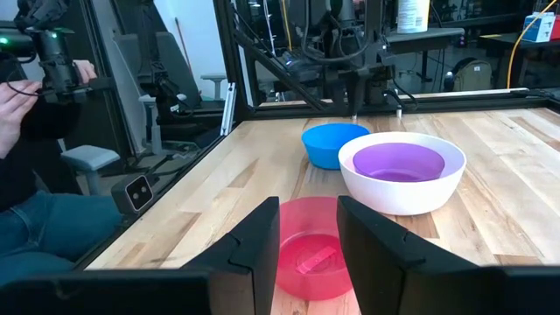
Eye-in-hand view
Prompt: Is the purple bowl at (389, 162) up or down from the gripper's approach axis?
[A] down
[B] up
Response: [A] down

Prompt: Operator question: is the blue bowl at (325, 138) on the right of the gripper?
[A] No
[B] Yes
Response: [B] Yes

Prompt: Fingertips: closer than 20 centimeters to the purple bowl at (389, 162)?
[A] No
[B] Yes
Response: [A] No

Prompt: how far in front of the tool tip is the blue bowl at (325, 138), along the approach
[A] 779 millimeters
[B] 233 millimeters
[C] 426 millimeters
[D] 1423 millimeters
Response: [C] 426 millimeters

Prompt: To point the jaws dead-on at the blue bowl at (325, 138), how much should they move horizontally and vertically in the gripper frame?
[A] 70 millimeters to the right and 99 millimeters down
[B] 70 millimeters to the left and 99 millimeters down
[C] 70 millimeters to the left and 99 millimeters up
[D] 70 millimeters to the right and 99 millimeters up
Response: [A] 70 millimeters to the right and 99 millimeters down

